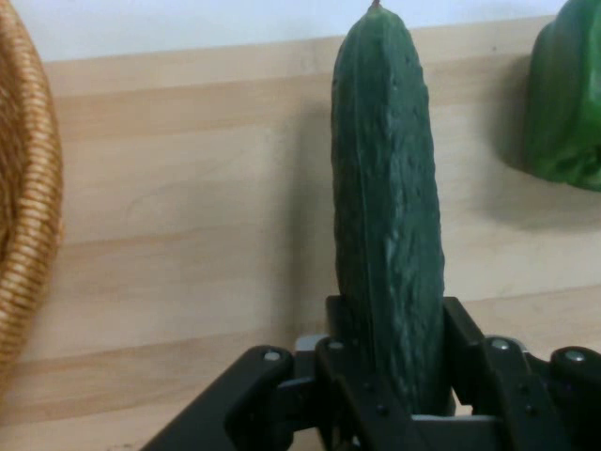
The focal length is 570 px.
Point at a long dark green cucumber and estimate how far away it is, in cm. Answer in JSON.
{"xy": [387, 216], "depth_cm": 16.0}
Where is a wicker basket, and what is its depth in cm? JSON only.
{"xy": [23, 196], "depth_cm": 17.6}
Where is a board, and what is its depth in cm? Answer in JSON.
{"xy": [188, 236], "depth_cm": 25.5}
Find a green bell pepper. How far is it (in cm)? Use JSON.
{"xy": [567, 95], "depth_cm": 22.9}
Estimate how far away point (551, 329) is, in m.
0.254
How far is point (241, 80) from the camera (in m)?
0.279
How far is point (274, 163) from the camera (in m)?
0.268
